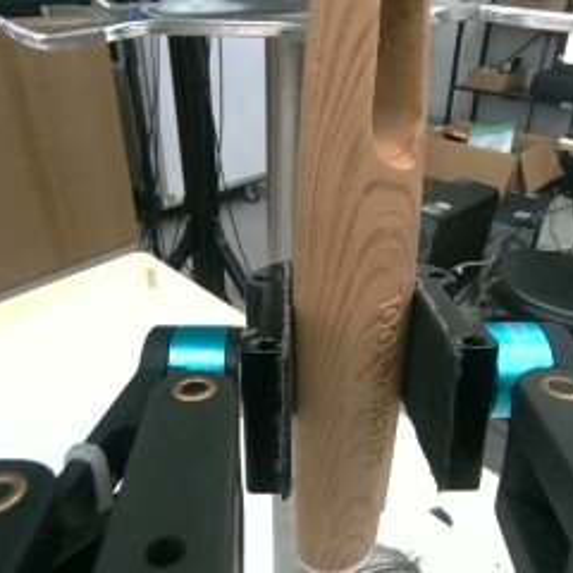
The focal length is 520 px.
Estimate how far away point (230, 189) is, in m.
2.689
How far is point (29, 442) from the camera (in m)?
0.509
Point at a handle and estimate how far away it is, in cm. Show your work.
Location: (359, 275)
Opposite edges: (295, 281), (414, 288)
Size in the image = √((414 − 295)² + (288 − 281)²) = 119 px
Physical size ≈ 2.1 cm
Distance from the camera = focal length × physical size / size in the image = 520 × 2.1 / 119 = 9.2 cm
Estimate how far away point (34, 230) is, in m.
1.999
